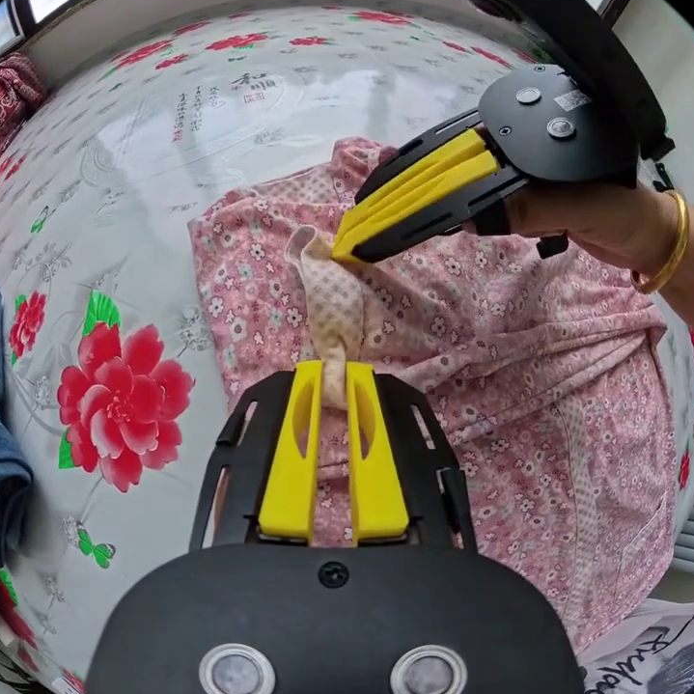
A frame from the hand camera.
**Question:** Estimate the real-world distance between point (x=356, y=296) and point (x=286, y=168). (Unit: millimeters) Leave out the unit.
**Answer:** 164

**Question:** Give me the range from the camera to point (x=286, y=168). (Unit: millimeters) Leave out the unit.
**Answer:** 226

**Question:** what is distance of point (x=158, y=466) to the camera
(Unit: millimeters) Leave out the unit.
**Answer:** 153

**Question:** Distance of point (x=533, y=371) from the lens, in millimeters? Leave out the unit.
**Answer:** 183

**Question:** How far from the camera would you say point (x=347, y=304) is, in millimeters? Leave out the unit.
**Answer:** 166

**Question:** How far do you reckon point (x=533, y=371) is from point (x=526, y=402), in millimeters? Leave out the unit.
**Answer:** 26

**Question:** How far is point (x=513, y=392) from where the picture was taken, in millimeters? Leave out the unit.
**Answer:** 178

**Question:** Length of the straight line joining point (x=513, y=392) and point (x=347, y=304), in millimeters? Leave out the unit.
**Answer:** 137

